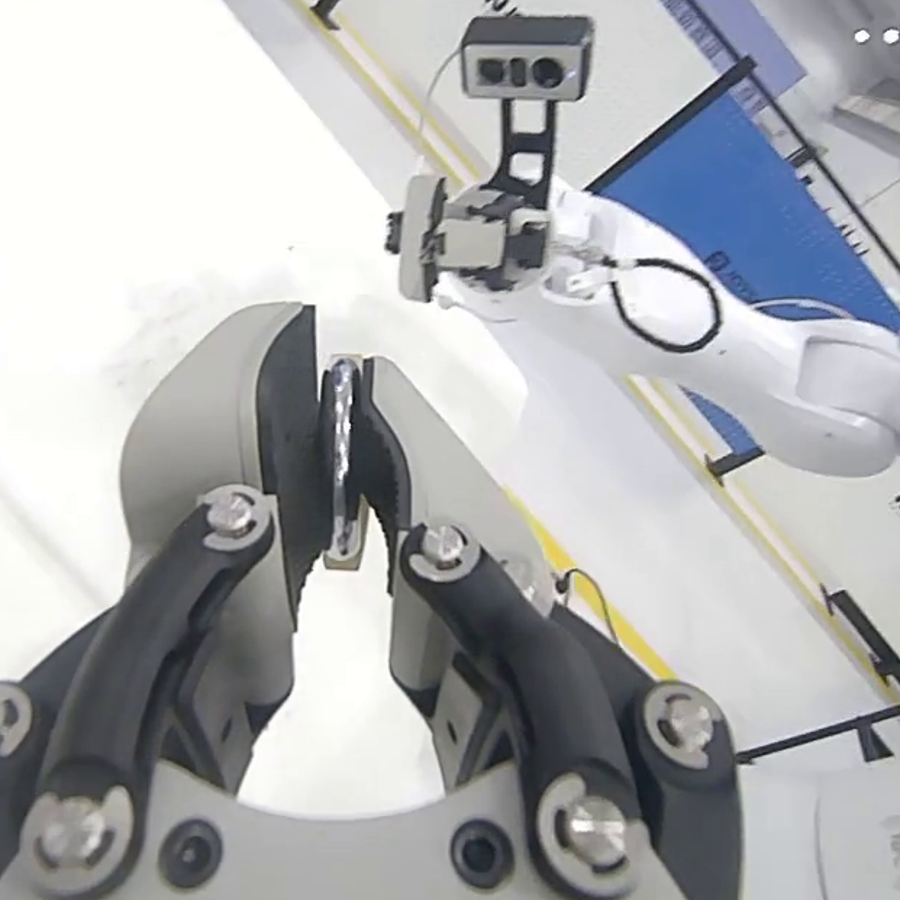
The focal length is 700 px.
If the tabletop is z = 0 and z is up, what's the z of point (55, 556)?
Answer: About 0 mm.
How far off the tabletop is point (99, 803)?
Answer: About 222 mm.
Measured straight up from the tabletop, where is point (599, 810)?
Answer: About 253 mm.
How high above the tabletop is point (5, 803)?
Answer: About 209 mm.
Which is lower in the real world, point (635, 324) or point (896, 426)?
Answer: Point (635, 324).
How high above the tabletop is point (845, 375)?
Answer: About 269 mm.
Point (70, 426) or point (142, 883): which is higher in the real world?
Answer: Point (142, 883).
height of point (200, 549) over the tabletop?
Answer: About 217 mm.
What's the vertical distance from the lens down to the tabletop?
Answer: About 290 mm.
